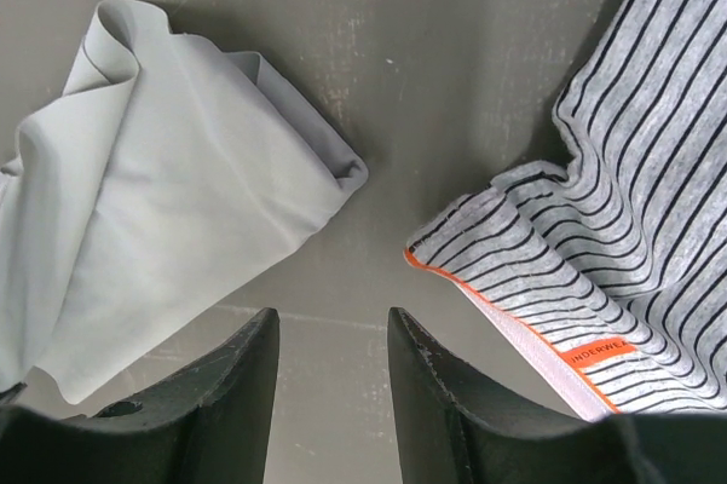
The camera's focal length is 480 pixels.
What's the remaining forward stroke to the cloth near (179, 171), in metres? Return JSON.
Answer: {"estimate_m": 0.056}
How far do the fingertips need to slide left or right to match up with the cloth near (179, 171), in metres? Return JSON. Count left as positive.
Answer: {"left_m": 0.057}
